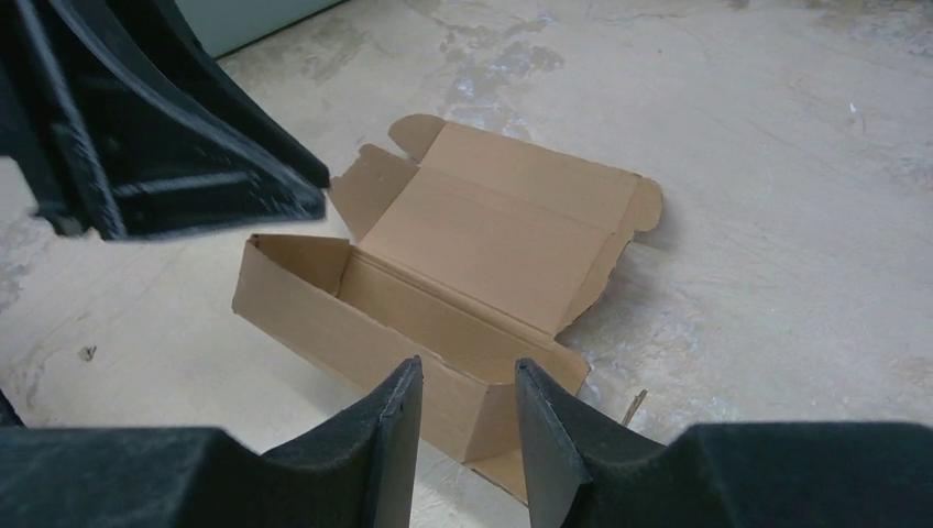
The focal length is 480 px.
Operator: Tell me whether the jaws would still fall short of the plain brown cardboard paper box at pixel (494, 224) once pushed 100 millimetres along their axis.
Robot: Yes.
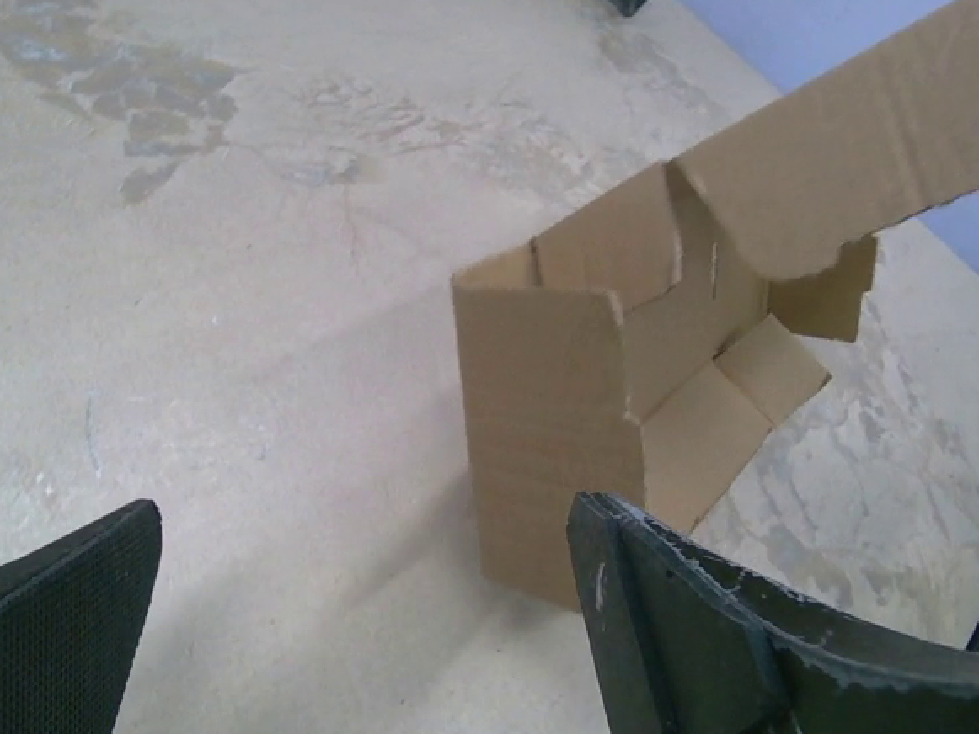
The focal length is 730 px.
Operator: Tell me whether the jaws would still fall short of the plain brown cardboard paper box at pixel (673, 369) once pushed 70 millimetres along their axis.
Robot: Yes.
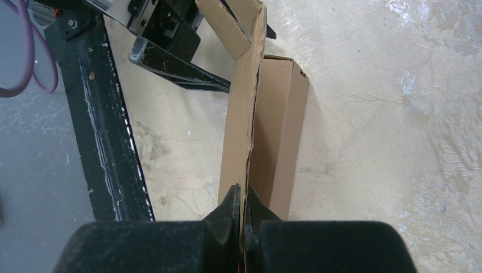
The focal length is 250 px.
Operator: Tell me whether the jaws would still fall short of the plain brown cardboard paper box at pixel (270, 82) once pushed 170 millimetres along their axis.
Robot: No.
